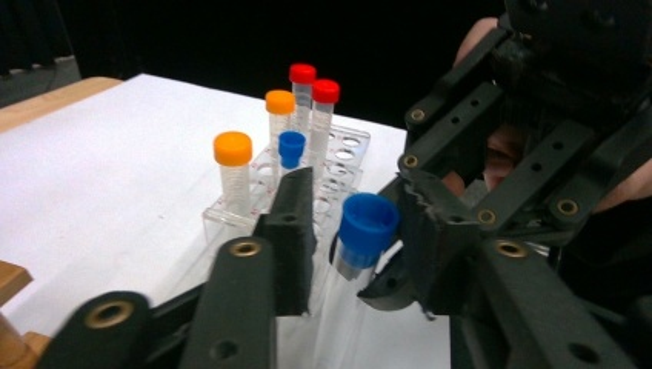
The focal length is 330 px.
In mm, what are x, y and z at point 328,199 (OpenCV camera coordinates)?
(2, 10, 240)

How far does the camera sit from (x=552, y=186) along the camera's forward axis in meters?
0.106

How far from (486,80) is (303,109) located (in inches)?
6.90

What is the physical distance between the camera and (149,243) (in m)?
0.274

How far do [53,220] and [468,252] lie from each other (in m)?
0.338

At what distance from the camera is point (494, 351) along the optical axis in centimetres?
6.1

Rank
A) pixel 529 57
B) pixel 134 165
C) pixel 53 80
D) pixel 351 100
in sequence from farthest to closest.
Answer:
pixel 53 80
pixel 351 100
pixel 134 165
pixel 529 57

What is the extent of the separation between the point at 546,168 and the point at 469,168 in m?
0.044

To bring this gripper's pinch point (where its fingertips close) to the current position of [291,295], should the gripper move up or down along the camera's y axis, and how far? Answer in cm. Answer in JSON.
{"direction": "down", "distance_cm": 1.9}

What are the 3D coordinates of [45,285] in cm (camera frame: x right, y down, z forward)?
(-19.8, 7.1, 23.4)

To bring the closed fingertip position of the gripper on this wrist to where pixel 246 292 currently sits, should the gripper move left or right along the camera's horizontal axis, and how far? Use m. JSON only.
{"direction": "left", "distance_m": 0.023}

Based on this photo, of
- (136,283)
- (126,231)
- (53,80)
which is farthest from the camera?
(53,80)

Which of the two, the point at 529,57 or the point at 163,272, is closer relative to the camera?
the point at 529,57

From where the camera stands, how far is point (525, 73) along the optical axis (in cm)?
12.3

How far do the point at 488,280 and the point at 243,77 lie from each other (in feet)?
3.695

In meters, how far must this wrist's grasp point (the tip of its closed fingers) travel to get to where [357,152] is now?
0.185

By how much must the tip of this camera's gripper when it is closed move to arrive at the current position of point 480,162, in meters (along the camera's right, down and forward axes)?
(0.061, -0.018, 0.039)

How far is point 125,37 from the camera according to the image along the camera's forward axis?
1.181 metres

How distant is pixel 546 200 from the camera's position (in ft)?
0.346

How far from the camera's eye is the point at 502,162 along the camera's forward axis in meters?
0.155

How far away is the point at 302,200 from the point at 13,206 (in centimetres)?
33.8

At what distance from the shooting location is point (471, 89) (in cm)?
14.2

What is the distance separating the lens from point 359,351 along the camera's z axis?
0.722ft

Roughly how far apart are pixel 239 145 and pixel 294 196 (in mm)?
108

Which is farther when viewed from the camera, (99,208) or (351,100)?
(351,100)

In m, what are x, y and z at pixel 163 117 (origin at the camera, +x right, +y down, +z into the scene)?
(-0.218, -0.091, 0.446)

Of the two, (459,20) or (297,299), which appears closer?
(297,299)
